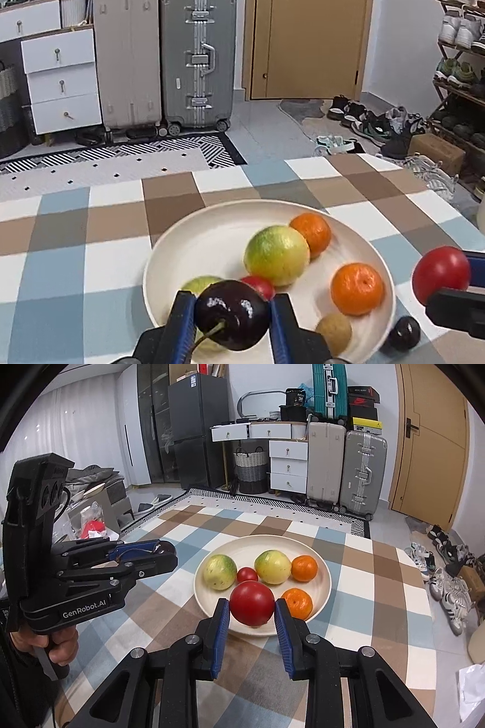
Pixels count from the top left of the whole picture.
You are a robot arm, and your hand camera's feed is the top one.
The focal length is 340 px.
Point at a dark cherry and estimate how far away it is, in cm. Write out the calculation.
Position in the image: (234, 315)
Endpoints: (201, 292), (264, 334)
Span in pixels = sqrt((264 - 201)**2 + (334 - 292)**2) = 76 px
Real span ~ 2.7 cm
Distance = focal length * real span / span in pixels = 340 * 2.7 / 76 = 12.1 cm
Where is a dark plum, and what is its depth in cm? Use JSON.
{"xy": [403, 333], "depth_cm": 21.9}
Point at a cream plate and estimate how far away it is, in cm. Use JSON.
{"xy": [187, 249], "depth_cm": 30.0}
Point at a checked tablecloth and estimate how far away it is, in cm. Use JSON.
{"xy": [38, 310], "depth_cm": 24.6}
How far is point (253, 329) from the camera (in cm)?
11.3
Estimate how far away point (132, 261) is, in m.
0.302
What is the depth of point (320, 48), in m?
2.210
